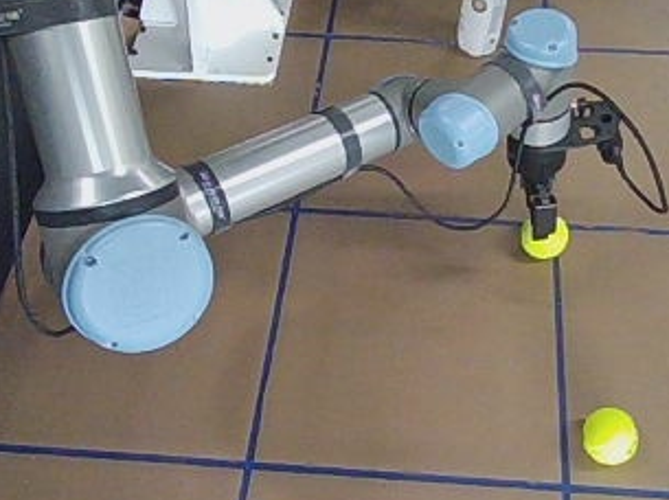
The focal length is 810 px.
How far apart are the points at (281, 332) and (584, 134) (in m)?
0.49
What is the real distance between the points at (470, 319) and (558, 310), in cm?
12.7
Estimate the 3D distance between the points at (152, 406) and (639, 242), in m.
0.74
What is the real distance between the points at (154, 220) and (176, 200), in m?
0.04
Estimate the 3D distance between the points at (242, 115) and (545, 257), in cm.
56.2
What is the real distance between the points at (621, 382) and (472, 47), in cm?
64.8
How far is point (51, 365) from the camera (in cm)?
110.7
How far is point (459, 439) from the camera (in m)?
1.04
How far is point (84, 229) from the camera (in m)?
0.62
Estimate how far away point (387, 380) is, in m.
1.09
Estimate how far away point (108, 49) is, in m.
0.62
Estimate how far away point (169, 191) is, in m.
0.66
